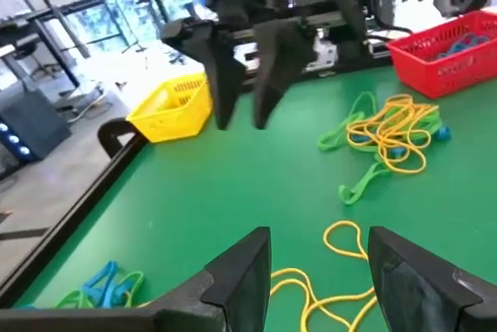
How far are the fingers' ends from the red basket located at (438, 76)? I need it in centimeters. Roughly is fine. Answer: 38
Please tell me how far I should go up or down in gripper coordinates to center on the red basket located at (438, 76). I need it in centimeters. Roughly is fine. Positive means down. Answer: -4
